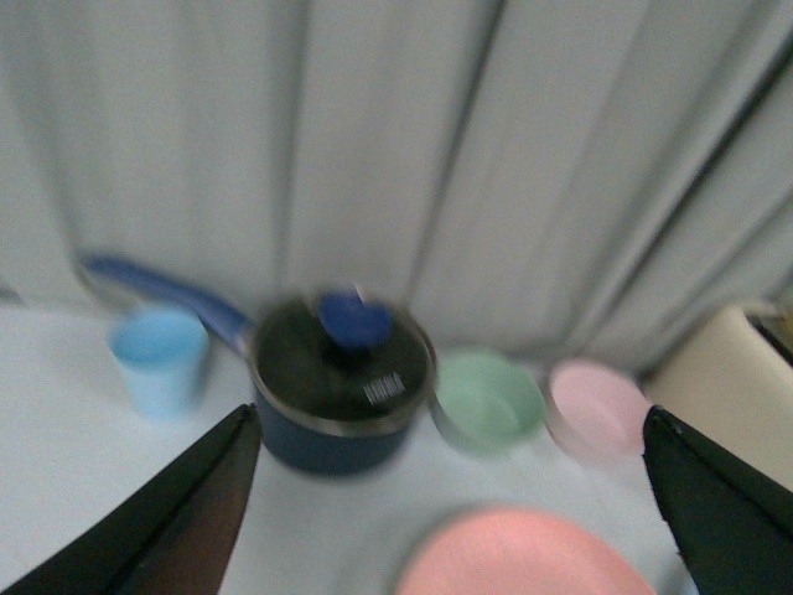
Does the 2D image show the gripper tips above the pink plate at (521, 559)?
Yes
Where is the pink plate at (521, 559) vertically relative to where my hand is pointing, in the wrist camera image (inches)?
Down by 12.4 inches
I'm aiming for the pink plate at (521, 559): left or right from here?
Right
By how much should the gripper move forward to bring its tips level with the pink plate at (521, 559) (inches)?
6.6 inches
